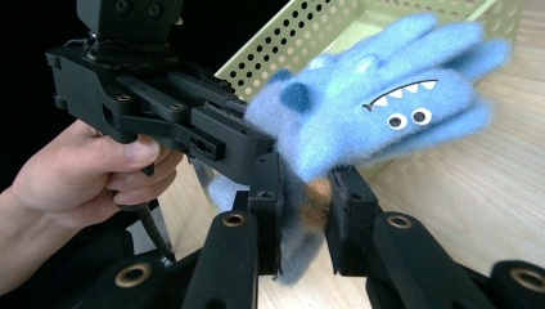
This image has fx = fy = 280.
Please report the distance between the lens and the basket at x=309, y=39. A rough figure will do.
About 37 centimetres
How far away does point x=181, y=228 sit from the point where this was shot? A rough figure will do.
About 36 centimetres
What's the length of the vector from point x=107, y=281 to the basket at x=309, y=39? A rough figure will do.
About 37 centimetres
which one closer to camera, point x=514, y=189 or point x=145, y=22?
Point x=145, y=22
